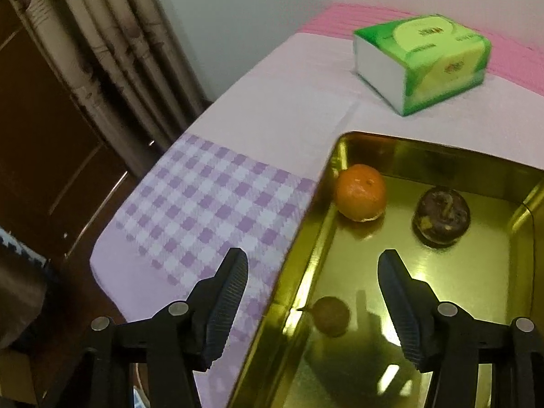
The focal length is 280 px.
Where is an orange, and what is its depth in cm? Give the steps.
Location: (359, 186)
Edges: (360, 164), (360, 221)
Size in the image = 221 - 164 = 57 px
Actual size: about 4.0 cm
Depth = focal length * actual size / size in the image = 280 * 4.0 / 57 = 19.6 cm
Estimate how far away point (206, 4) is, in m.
0.657
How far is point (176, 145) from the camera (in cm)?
30.2
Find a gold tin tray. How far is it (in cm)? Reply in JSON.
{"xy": [311, 399], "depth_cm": 14.1}
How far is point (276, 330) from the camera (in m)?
0.155
